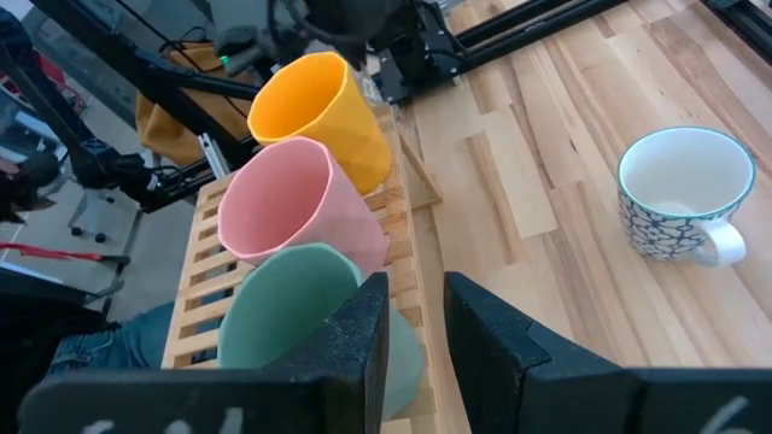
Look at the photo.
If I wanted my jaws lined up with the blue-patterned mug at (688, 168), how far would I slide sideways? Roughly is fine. Right 245 mm.
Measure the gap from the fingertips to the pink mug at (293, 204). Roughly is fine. 195 mm.
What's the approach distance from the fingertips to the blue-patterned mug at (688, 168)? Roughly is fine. 222 mm.
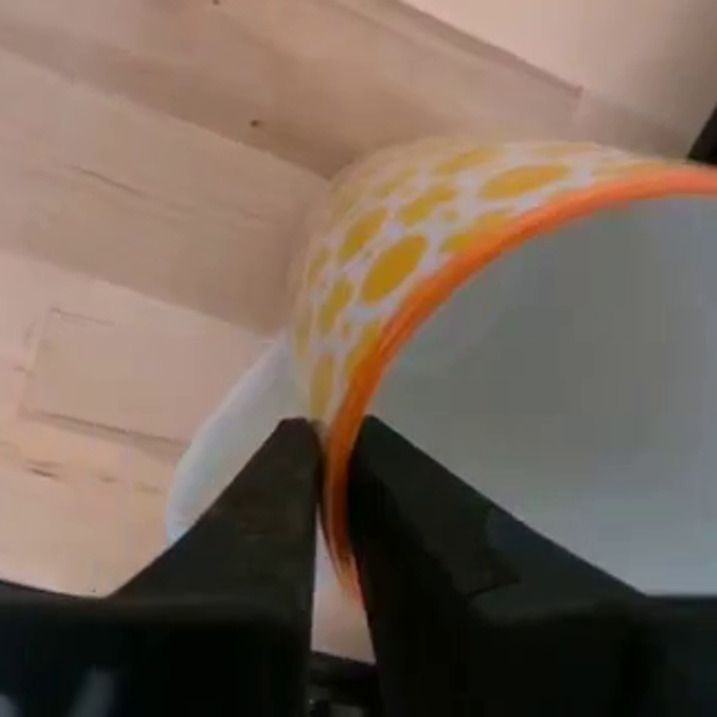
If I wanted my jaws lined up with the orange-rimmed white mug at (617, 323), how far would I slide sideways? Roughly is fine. Right 55 mm.
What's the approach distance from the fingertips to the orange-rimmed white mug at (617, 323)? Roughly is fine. 30 mm.
